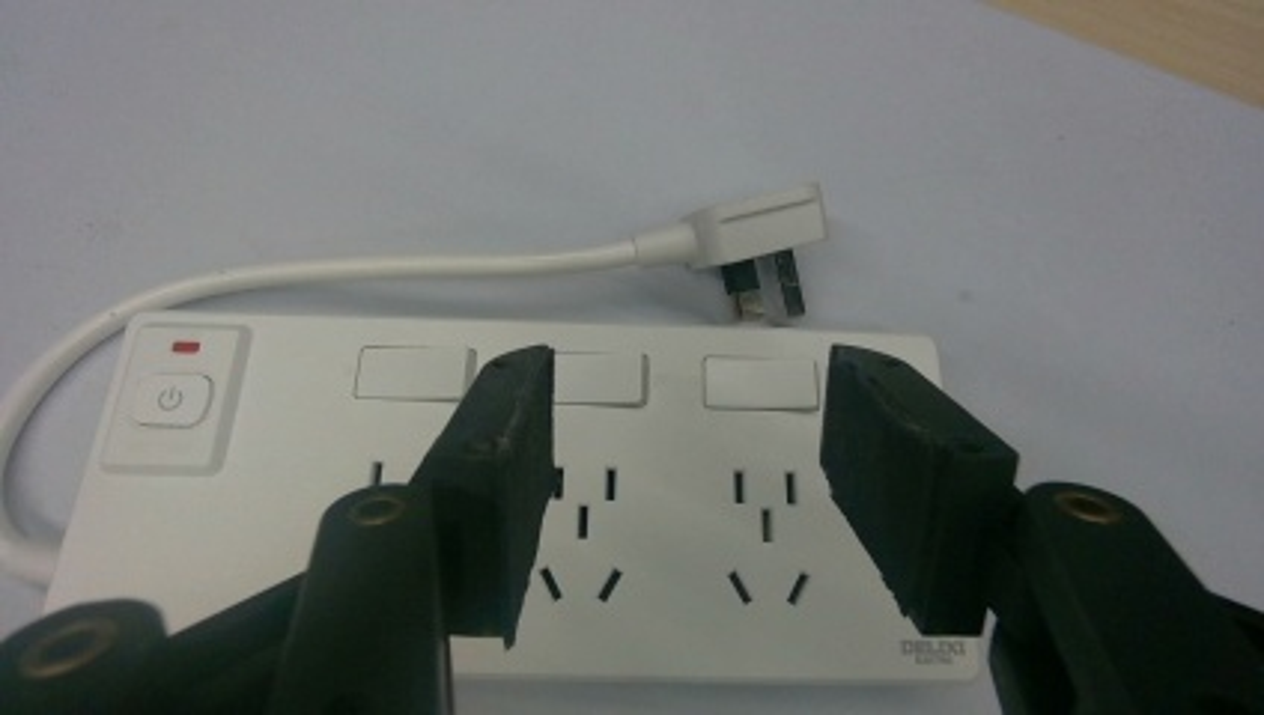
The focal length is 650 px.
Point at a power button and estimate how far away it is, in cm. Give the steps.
Location: (174, 394)
Opposite edges: (135, 402), (210, 402)
Apparent size = 210 − 135 = 75 px
Real size ≈ 1.8 cm
Depth = focal length × real size / apparent size = 650 × 1.8 / 75 = 15.6 cm
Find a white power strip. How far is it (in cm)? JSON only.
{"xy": [708, 582], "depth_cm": 14.8}
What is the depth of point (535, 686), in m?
0.162
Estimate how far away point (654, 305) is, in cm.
19.6
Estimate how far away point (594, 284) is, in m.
0.198
